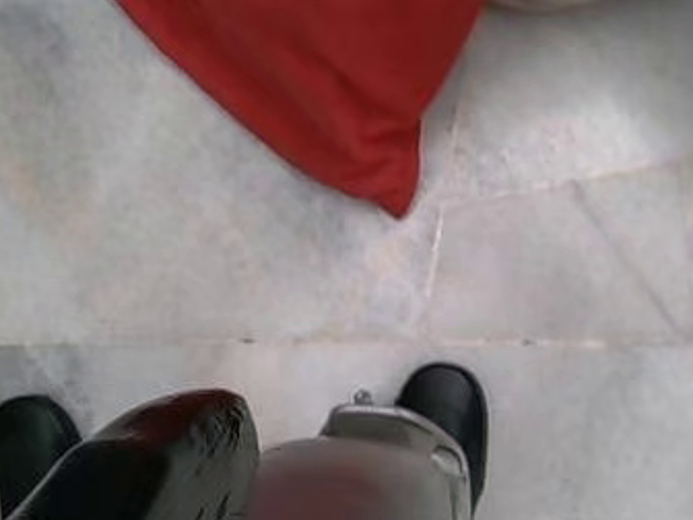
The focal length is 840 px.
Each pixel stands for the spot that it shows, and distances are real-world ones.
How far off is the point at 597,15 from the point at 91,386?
48.1 centimetres

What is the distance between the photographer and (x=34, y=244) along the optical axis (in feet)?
2.233

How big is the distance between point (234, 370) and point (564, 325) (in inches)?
9.99

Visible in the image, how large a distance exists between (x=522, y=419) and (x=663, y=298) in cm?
14.0

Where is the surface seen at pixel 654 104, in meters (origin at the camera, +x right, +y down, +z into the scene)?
(0.234, -0.119, 0.622)

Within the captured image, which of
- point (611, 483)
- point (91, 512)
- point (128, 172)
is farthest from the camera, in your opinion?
point (128, 172)

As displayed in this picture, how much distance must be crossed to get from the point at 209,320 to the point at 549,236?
0.268 meters

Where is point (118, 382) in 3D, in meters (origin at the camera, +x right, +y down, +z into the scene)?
(-0.174, 0.096, 0.658)

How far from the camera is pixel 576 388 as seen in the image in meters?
0.605

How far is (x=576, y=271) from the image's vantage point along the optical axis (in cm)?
61.5

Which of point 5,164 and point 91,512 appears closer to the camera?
point 91,512

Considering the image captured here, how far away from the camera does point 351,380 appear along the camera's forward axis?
630 millimetres

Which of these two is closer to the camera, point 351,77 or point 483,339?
point 351,77

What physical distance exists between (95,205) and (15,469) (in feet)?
0.683

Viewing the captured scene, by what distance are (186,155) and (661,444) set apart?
16.69 inches

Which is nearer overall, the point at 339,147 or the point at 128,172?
the point at 339,147

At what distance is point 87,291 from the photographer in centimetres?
66.9

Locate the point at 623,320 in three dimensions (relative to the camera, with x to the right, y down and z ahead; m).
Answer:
(0.209, 0.045, 0.606)

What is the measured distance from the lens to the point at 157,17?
0.652 metres

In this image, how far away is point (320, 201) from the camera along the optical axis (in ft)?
2.127

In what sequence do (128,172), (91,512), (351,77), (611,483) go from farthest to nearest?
1. (128,172)
2. (611,483)
3. (351,77)
4. (91,512)

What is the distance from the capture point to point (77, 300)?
2.198 feet

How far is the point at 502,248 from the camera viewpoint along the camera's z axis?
2.050 feet
